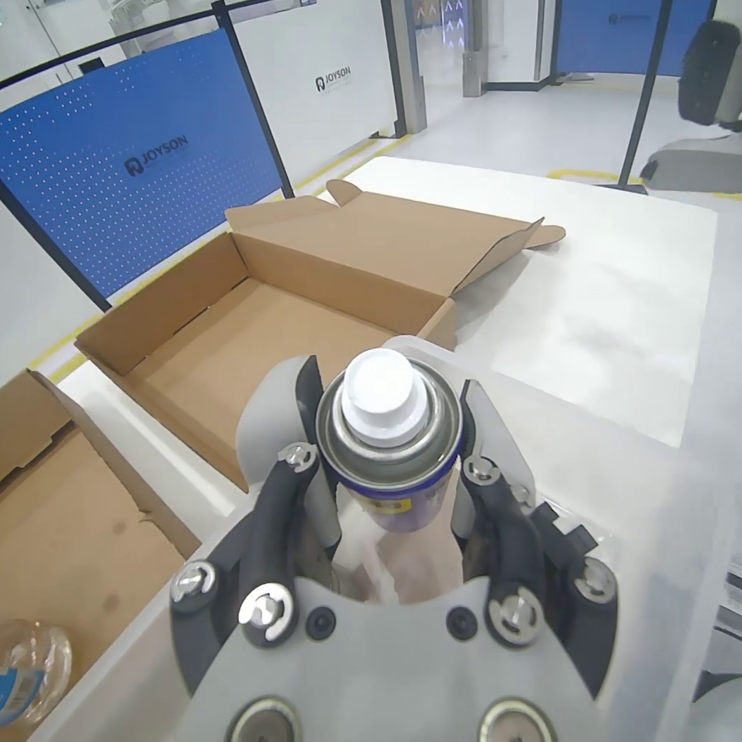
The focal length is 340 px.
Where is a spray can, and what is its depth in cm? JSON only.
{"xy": [389, 416], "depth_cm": 9.0}
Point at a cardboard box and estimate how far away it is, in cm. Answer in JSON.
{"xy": [305, 274], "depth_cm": 38.6}
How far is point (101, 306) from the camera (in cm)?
186.8
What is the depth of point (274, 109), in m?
2.182
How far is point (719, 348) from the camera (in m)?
1.188
